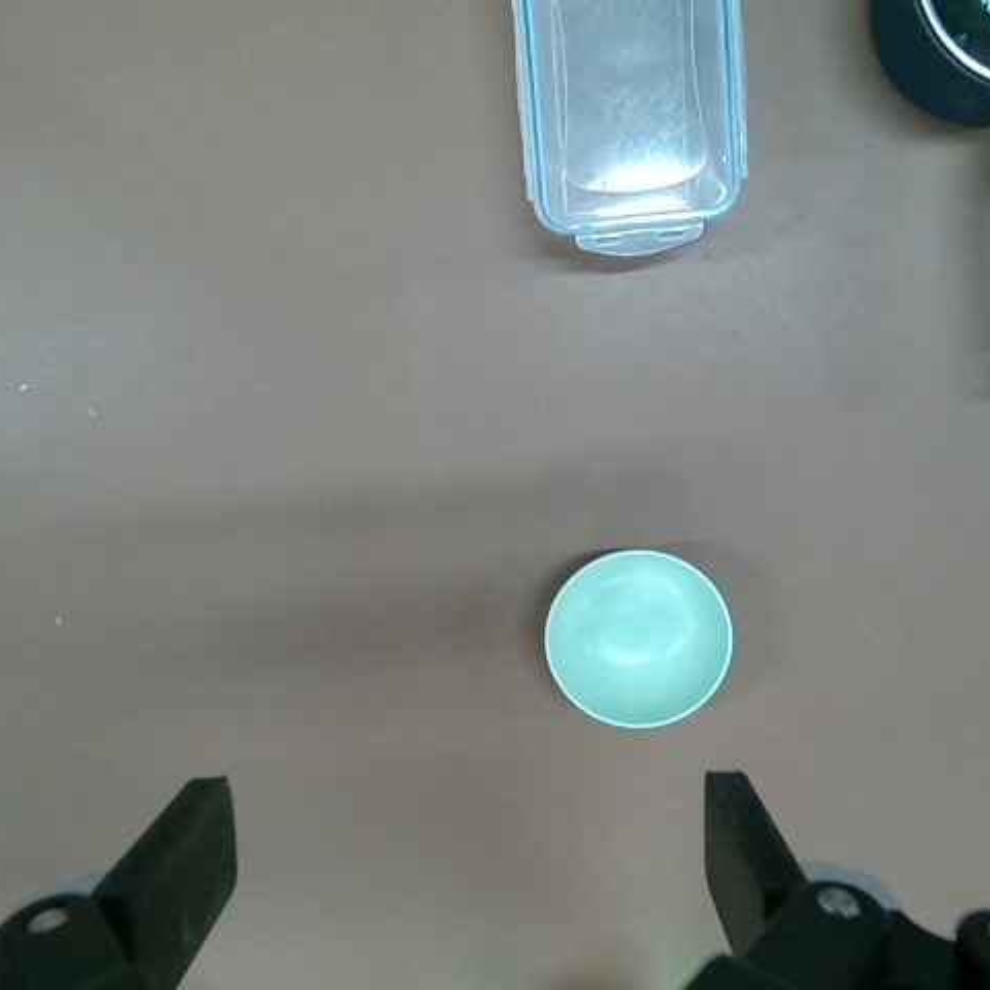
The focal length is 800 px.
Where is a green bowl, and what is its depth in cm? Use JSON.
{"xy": [638, 628], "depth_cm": 61.6}
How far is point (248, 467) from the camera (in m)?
0.631
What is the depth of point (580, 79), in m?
0.519
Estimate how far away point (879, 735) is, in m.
0.630
